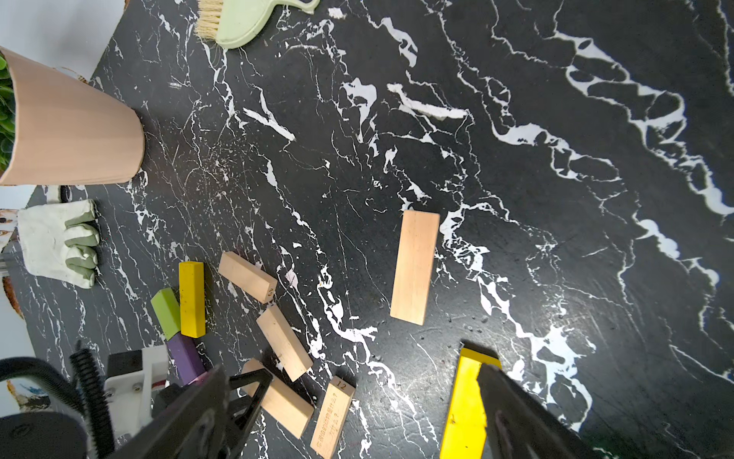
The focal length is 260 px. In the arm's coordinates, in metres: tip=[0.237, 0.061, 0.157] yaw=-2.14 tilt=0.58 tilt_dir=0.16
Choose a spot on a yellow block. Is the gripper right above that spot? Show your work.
Yellow block: pixel (189, 268)
Where the gripper would land: (420, 290)
Gap right in the image ≈ -0.289 m
Gap up in the image ≈ -0.005 m (as if seen from straight overhead; perspective puts the point's pixel above the landing spot)
Image right, in the arm's axes = (cos(yaw), sin(yaw)) = (cos(-2.14), sin(-2.14)) = (-0.539, -0.842)
Image up, in the arm's axes = (-sin(yaw), cos(yaw)) = (0.842, -0.539)
Move = gap right × image right + gap up × image up = -0.289 × (-0.539, -0.842) + (-0.005) × (0.842, -0.539) = (0.152, 0.246) m
Goal = tip + move = (0.237, 0.061) + (0.152, 0.246) = (0.389, 0.307) m
Distance to move = √(0.152² + 0.246²) = 0.289 m
Lined up (within 0.02 m)? 0.289 ≥ 0.02, so no
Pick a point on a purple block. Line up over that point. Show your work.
Purple block: pixel (182, 346)
Where the gripper would land: (420, 290)
Gap right in the image ≈ -0.309 m
Gap up in the image ≈ -0.105 m
Image right, in the arm's axes = (cos(yaw), sin(yaw)) = (cos(-2.14), sin(-2.14)) = (-0.539, -0.842)
Image up, in the arm's axes = (-sin(yaw), cos(yaw)) = (0.842, -0.539)
Move = gap right × image right + gap up × image up = -0.309 × (-0.539, -0.842) + (-0.105) × (0.842, -0.539) = (0.078, 0.317) m
Goal = tip + move = (0.237, 0.061) + (0.078, 0.317) = (0.315, 0.378) m
Distance to move = √(0.078² + 0.317²) = 0.326 m
Lined up already (within 0.02 m)? 0.326 ≥ 0.02, so no
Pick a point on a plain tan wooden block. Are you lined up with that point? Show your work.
Plain tan wooden block: pixel (419, 231)
Where the gripper would land: (420, 290)
Gap right in the image ≈ -0.002 m
Gap up in the image ≈ 0.046 m
Image right, in the arm's axes = (cos(yaw), sin(yaw)) = (cos(-2.14), sin(-2.14)) = (-0.539, -0.842)
Image up, in the arm's axes = (-sin(yaw), cos(yaw)) = (0.842, -0.539)
Move = gap right × image right + gap up × image up = -0.002 × (-0.539, -0.842) + 0.046 × (0.842, -0.539) = (0.040, -0.023) m
Goal = tip + move = (0.237, 0.061) + (0.040, -0.023) = (0.277, 0.038) m
Distance to move = √(0.040² + (-0.023)²) = 0.046 m
Lined up (within 0.02 m)? 0.046 ≥ 0.02, so no
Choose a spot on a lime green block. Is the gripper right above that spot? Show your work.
Lime green block: pixel (164, 301)
Where the gripper would land: (420, 290)
Gap right in the image ≈ -0.342 m
Gap up in the image ≈ -0.053 m
Image right, in the arm's axes = (cos(yaw), sin(yaw)) = (cos(-2.14), sin(-2.14)) = (-0.539, -0.842)
Image up, in the arm's axes = (-sin(yaw), cos(yaw)) = (0.842, -0.539)
Move = gap right × image right + gap up × image up = -0.342 × (-0.539, -0.842) + (-0.053) × (0.842, -0.539) = (0.140, 0.317) m
Goal = tip + move = (0.237, 0.061) + (0.140, 0.317) = (0.377, 0.378) m
Distance to move = √(0.140² + 0.317²) = 0.347 m
Lined up (within 0.02 m)? 0.347 ≥ 0.02, so no
